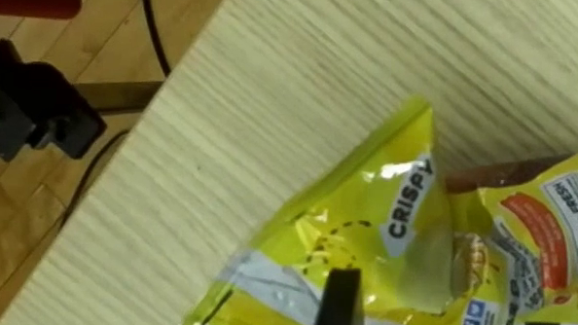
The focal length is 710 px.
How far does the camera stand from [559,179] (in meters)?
0.184

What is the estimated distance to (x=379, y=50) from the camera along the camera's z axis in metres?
0.230

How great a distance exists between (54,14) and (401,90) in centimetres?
24.7

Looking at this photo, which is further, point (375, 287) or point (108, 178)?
point (108, 178)

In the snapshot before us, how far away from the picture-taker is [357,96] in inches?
9.25

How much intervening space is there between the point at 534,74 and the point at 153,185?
0.455 ft

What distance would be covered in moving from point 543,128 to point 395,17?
5.9 cm

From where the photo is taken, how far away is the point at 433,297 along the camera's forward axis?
173 millimetres

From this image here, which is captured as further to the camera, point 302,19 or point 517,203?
point 302,19

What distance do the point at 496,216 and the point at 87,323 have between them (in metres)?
0.173

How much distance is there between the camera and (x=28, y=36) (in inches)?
46.40

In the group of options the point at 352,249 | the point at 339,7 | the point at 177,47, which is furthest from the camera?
the point at 177,47

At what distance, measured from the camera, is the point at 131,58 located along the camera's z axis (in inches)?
44.05

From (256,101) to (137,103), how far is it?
15.9cm

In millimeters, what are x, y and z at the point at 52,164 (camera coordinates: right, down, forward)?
(-359, 7, 1190)

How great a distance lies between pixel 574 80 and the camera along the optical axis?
0.209 metres

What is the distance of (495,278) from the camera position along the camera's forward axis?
17.6cm

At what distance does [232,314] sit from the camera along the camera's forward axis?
177mm

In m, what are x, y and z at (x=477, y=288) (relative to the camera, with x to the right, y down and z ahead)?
(0.048, 0.032, 0.175)

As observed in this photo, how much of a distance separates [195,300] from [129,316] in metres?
0.028

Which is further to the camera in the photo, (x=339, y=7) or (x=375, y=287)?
(x=339, y=7)

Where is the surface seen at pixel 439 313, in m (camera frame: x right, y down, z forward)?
(0.038, 0.038, 0.175)

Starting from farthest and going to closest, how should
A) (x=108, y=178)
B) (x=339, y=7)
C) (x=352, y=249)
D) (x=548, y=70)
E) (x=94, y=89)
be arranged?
(x=94, y=89), (x=108, y=178), (x=339, y=7), (x=548, y=70), (x=352, y=249)
